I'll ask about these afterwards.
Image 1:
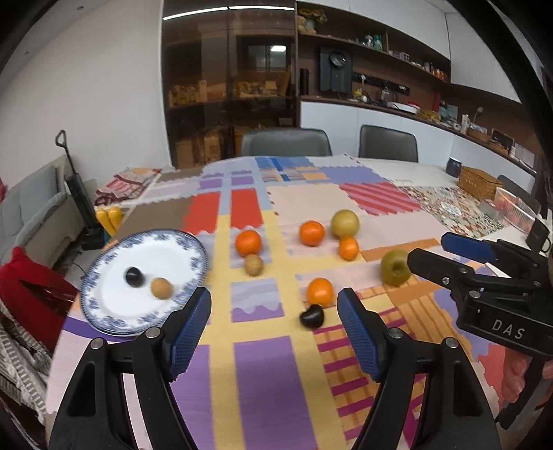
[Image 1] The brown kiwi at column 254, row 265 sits 0.27 m from the camera.
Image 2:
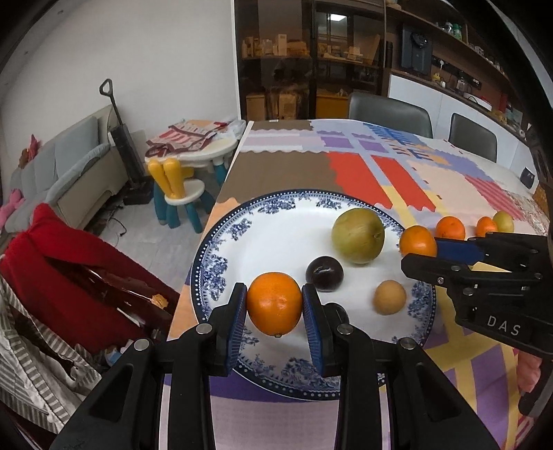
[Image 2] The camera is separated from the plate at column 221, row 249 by 0.19 m.
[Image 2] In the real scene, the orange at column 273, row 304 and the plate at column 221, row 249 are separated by 0.10 m, point to point.
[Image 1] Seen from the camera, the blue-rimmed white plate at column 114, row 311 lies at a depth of 0.21 m.
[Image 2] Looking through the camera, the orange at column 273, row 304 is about 0.10 m away.
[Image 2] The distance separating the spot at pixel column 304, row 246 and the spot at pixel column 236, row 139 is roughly 1.08 m.
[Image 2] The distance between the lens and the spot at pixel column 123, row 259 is 0.27 m.
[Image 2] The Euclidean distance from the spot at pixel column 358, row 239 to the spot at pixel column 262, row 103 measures 1.25 m.
